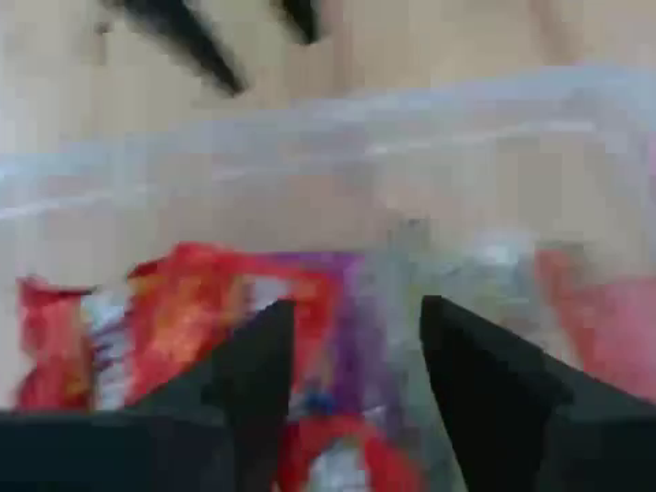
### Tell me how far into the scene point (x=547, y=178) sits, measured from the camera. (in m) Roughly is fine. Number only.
0.19

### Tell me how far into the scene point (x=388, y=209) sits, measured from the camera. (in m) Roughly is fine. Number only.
0.19

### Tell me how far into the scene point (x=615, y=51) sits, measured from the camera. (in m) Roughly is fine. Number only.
0.21

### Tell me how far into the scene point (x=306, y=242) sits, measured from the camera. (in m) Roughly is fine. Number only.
0.19

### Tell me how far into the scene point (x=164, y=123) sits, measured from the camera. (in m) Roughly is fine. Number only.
0.23

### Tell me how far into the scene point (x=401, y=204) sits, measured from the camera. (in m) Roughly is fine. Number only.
0.19

